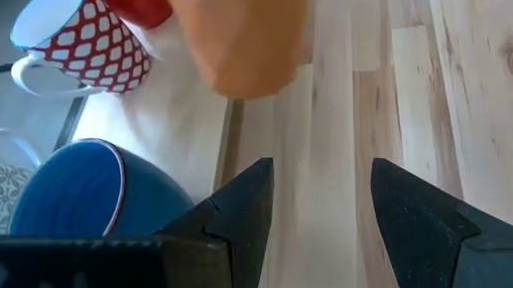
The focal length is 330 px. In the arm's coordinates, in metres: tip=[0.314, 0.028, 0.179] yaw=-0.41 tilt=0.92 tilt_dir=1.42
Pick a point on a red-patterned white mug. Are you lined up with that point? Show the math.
Red-patterned white mug: pixel (79, 38)
Spot straight below the gripper: (385, 252)
Offset right in the picture: about -0.236 m
Offset up in the picture: about 0.171 m
Picture right, in the arm's axes = (cos(yaw), sin(yaw)) = (cos(-0.41), sin(-0.41)) = (0.917, -0.399)
Picture up, in the arm's axes = (-sin(yaw), cos(yaw)) = (0.399, 0.917)
Move = offset right * picture right + offset up * picture up = -0.236 * (0.917, -0.399) + 0.171 * (0.399, 0.917) = (-0.148, 0.251) m
New position = tip + move = (0.314, 0.028) + (-0.148, 0.251) = (0.166, 0.279) m
Length of the move = sqrt((-0.148)^2 + 0.251^2) = 0.291 m
Lined up (within 0.02 m)? 0.291 >= 0.02, so no
